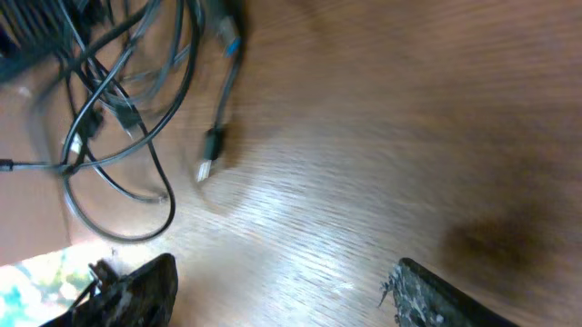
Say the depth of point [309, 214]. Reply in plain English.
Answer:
The camera sees point [309, 214] at a depth of 138 millimeters.
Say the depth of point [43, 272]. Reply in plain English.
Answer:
The camera sees point [43, 272] at a depth of 2091 millimeters.
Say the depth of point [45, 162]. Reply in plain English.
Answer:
The camera sees point [45, 162] at a depth of 728 millimeters.
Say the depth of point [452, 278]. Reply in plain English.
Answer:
The camera sees point [452, 278] at a depth of 97 millimeters.
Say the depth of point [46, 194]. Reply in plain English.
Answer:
The camera sees point [46, 194] at a depth of 736 millimeters.
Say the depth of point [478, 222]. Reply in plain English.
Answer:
The camera sees point [478, 222] at a depth of 89 millimeters.
